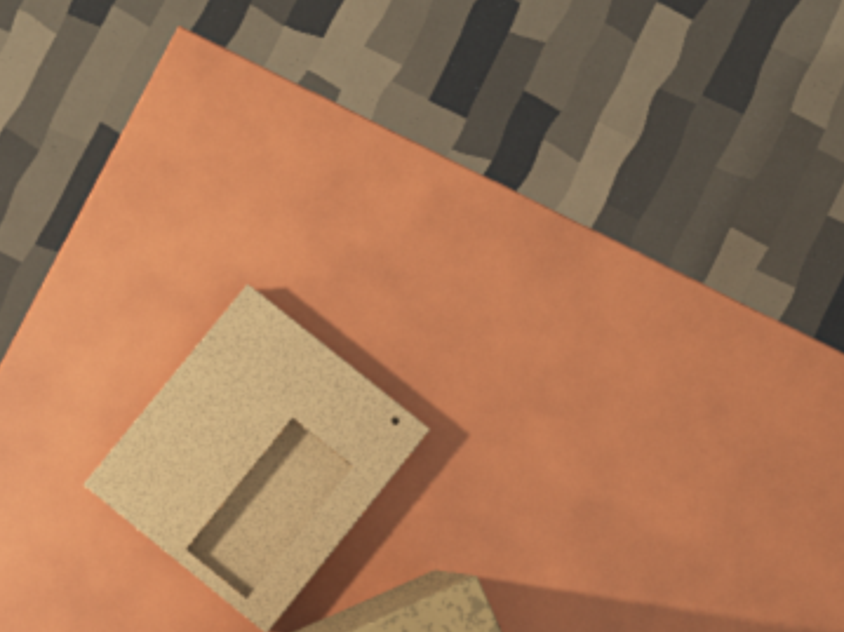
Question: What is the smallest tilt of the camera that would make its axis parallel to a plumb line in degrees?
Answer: 10°.

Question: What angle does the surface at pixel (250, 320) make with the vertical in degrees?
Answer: 90°.

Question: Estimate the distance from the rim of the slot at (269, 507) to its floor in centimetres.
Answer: 1.5 centimetres.

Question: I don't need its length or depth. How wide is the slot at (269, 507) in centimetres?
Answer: 4.8 centimetres.

